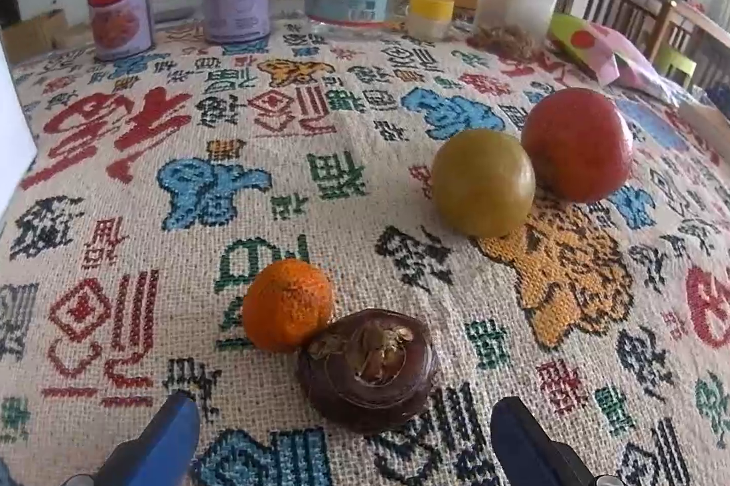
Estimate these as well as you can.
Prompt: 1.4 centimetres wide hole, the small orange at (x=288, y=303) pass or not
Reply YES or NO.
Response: NO

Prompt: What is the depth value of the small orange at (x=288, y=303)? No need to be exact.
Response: Its depth is about 12 centimetres.

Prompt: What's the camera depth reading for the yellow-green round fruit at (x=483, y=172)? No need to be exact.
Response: It's 16 centimetres away.

